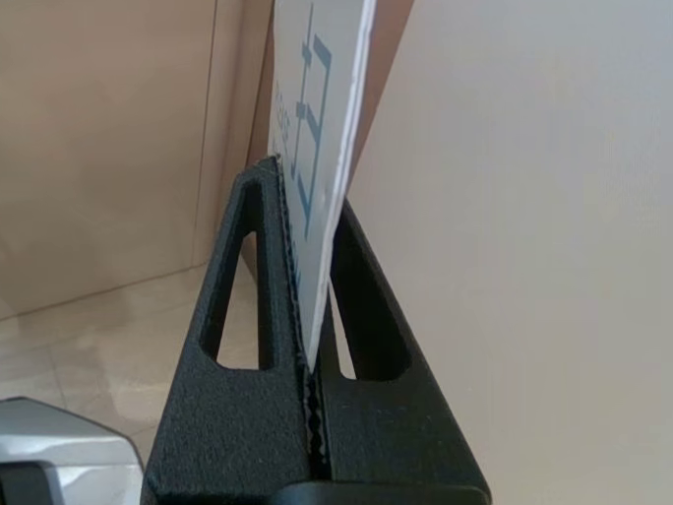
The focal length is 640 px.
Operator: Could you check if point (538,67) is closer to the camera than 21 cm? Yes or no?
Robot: no
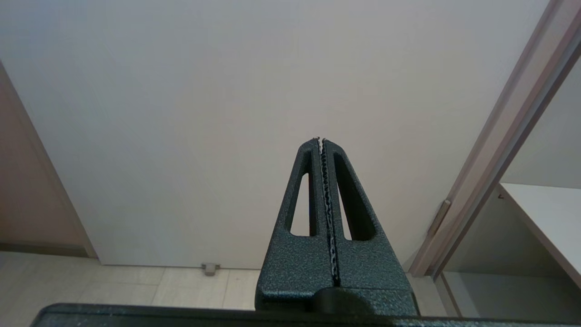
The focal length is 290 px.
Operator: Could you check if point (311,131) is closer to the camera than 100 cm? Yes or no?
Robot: yes
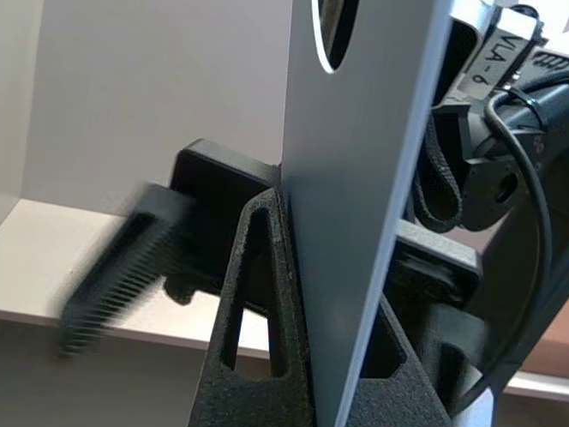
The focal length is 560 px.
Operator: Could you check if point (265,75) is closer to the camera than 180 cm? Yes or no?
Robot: yes
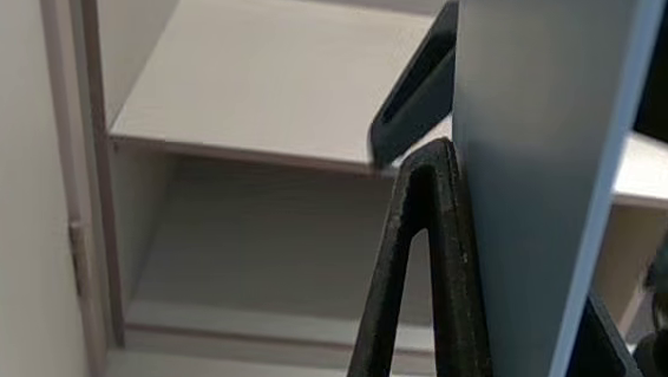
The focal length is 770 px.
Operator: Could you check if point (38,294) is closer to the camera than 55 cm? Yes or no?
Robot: no
